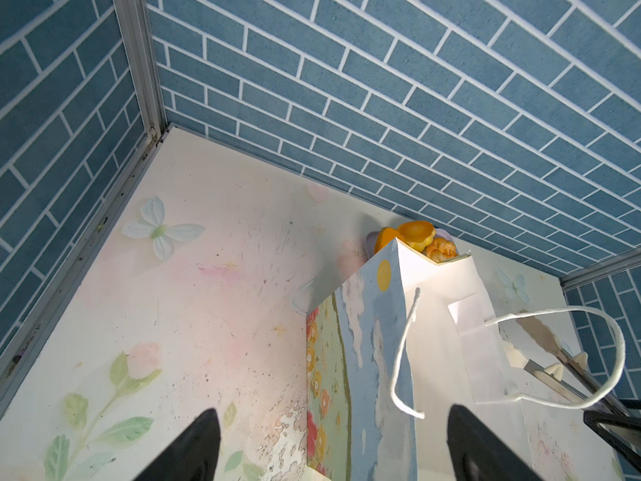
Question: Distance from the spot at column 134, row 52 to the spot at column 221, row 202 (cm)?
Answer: 25.2 centimeters

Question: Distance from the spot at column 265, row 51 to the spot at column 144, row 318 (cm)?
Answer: 43.2 centimeters

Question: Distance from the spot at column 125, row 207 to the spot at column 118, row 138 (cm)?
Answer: 13.0 centimeters

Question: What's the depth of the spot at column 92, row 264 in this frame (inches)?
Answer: 16.4 inches

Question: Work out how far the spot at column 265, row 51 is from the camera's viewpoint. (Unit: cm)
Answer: 47.0 centimeters

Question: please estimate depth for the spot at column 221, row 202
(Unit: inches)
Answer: 21.1 inches

